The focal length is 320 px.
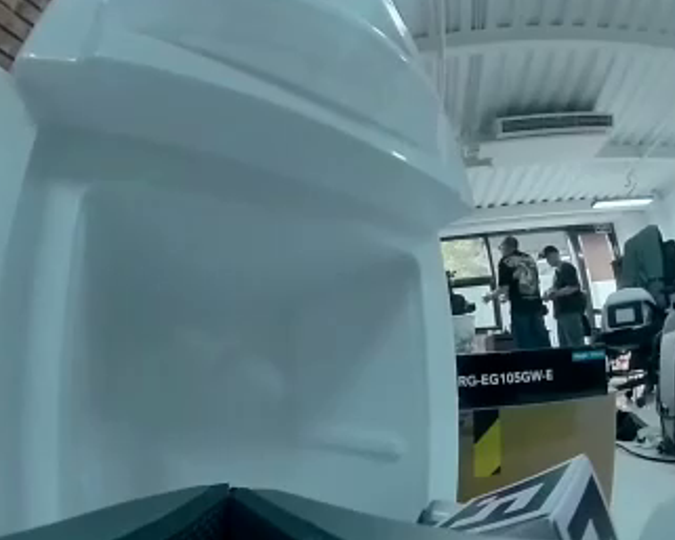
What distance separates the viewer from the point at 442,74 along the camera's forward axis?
9.379ft

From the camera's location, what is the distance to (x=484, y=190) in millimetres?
4973

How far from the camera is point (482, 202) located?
5.350 metres

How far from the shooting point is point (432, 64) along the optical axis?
2.708 metres

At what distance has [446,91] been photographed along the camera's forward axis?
10.353ft

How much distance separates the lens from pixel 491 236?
556.1cm

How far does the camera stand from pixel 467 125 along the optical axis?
361.3 centimetres
